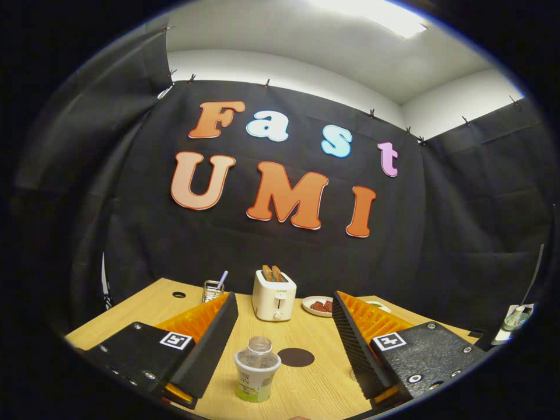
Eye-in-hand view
Q: Need depth of point column 368, row 242 from the camera. (in centimeters) Format: JSON
A: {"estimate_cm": 90.7}
Q: Quick one: depth of point column 230, row 245? (in centimeters) Format: JSON
A: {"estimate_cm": 76.4}
Q: From where this photo was taken, how far away is point column 436, row 298? (in centimeters) Format: JSON
A: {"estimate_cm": 80.4}
Q: distance camera point column 403, row 237
(in centimeters) Format: JSON
A: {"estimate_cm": 98.2}
